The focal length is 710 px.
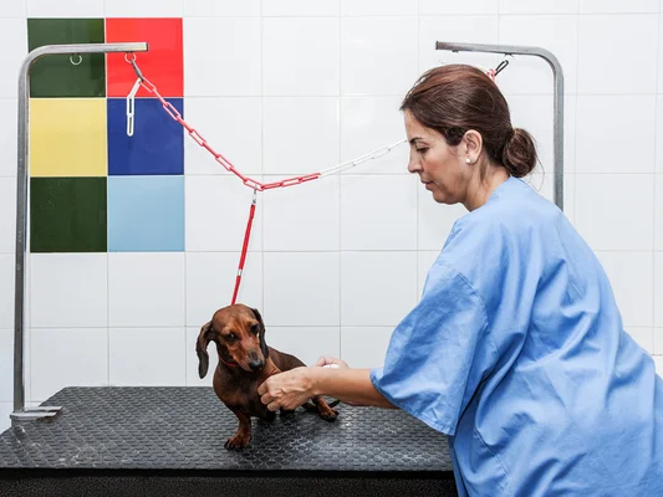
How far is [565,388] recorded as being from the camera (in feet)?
3.65

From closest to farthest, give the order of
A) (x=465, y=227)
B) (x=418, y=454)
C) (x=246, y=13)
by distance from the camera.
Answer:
1. (x=465, y=227)
2. (x=418, y=454)
3. (x=246, y=13)

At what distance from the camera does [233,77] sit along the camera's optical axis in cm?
228

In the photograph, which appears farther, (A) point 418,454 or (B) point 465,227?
(A) point 418,454

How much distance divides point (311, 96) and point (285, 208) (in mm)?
371

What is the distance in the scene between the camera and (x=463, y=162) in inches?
51.1

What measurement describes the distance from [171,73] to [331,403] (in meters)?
1.16

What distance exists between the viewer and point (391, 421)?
1879 mm

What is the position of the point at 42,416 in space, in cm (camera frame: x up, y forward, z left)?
(-45, 189, 77)

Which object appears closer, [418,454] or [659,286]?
[418,454]

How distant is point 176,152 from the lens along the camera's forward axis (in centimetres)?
230

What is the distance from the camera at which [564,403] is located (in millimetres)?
1108

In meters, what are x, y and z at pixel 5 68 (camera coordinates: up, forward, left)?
(0.58, 2.29, 1.05)

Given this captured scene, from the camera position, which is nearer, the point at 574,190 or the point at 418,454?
the point at 418,454

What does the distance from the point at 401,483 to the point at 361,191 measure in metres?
1.05

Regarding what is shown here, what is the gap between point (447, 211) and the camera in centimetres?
232

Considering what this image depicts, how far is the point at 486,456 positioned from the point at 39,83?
6.13 feet

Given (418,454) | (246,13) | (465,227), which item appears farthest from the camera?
(246,13)

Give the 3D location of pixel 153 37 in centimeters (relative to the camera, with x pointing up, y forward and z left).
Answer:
(68, 228, 57)

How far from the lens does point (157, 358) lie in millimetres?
2360

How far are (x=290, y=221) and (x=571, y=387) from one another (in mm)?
1344

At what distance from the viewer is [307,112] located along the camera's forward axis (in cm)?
229

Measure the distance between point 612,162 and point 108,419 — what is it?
5.65ft
